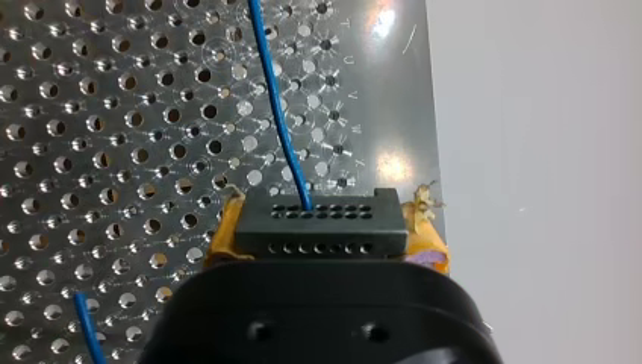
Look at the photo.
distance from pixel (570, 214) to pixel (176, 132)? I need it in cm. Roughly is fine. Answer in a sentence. Pixel (176, 132) lies at a distance from pixel (570, 214) of about 27 cm.
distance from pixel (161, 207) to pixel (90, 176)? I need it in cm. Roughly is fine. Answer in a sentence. Pixel (90, 176) lies at a distance from pixel (161, 207) of about 4 cm.
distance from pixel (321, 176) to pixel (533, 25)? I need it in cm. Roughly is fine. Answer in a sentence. Pixel (533, 25) lies at a distance from pixel (321, 176) of about 17 cm.
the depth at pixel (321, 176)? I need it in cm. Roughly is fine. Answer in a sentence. The distance between the lens and pixel (321, 176) is 28 cm.
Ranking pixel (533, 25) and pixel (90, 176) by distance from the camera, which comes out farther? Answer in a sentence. Given pixel (533, 25) and pixel (90, 176), the farther one from the lens is pixel (533, 25).
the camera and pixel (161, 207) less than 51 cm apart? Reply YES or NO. YES
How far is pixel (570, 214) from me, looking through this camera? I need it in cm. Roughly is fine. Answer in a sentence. Looking through the camera, pixel (570, 214) is about 32 cm away.
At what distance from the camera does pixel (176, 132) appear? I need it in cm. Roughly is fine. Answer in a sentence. In camera coordinates, pixel (176, 132) has a depth of 26 cm.
